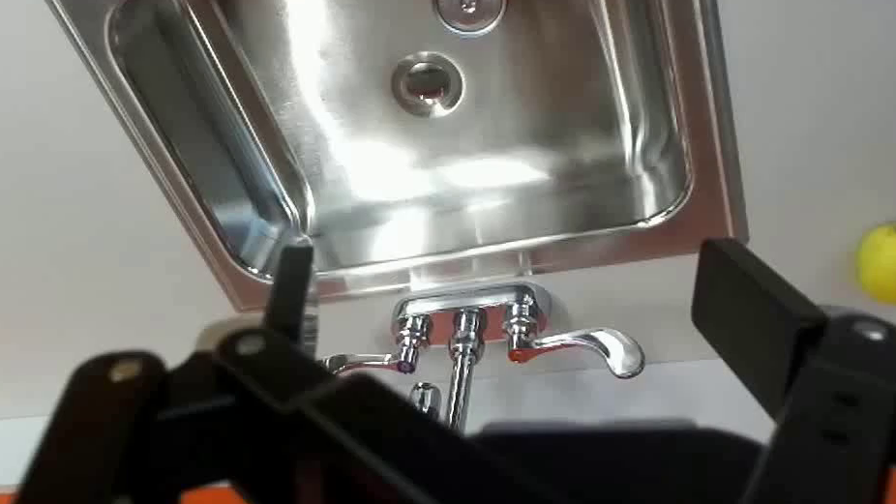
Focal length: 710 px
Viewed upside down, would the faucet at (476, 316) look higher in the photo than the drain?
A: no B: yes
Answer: B
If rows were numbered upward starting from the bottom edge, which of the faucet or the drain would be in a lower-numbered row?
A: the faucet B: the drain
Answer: A
